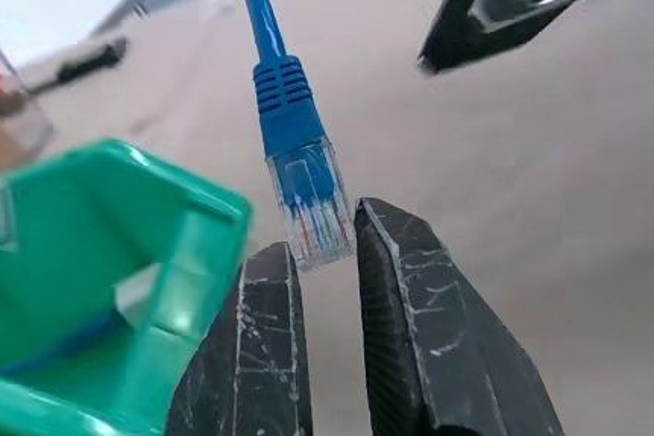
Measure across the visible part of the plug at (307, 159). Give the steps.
True size: about 1.2 cm
Opposite edges: (270, 170), (333, 152)
Size in the image = sqrt((333 - 270)^2 + (170 - 152)^2) = 66 px
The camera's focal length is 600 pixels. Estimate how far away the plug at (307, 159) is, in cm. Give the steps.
Depth = focal length * true size / size in the image = 600 * 1.2 / 66 = 10.9 cm
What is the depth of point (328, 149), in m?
0.111
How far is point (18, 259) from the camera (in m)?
0.265
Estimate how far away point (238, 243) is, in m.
0.232
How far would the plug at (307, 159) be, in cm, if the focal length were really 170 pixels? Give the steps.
Depth = focal length * true size / size in the image = 170 * 1.2 / 66 = 3.1 cm
